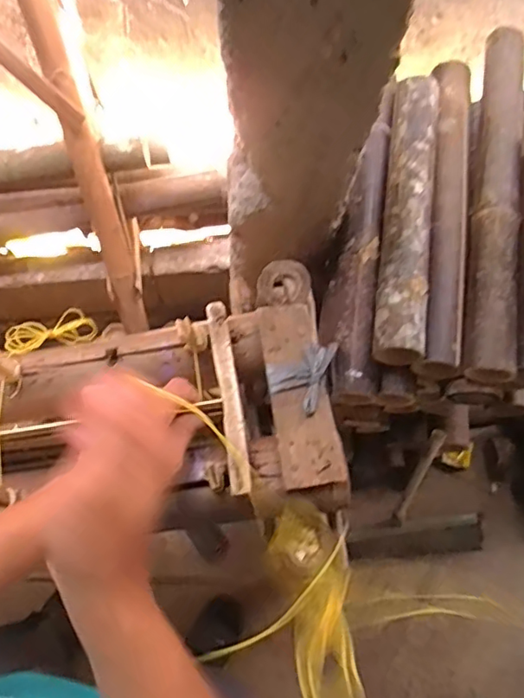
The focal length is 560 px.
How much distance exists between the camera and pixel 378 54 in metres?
0.55

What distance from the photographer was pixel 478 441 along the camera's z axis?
1.46 metres

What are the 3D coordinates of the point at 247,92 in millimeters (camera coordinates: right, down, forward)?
(-15, -269, 591)

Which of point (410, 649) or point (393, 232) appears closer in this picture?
point (393, 232)

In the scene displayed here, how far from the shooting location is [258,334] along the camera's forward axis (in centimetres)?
56.5

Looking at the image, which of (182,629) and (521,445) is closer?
(182,629)

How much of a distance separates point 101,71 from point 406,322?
1064mm

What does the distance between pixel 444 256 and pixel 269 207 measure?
0.26 m

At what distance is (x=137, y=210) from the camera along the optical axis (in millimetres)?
1145

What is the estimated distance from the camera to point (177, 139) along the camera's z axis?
1.53 metres

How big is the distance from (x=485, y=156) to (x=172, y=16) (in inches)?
32.98

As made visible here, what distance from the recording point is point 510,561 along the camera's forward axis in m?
1.36

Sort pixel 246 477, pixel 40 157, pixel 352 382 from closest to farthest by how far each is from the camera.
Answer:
pixel 246 477 < pixel 352 382 < pixel 40 157

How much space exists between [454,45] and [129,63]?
31.83 inches

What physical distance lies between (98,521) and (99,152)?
852 millimetres

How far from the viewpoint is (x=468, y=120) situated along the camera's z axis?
2.878 ft

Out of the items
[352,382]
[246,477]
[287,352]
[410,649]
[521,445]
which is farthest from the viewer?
[521,445]

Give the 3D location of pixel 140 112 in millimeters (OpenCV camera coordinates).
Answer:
(-315, -615, 1457)

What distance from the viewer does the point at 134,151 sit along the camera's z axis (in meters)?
1.02

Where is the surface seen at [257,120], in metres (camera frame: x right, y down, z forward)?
(-0.005, -0.256, 0.629)

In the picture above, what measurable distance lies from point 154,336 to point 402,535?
3.665 feet

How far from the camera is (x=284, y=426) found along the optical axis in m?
0.53

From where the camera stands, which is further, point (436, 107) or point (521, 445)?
point (521, 445)
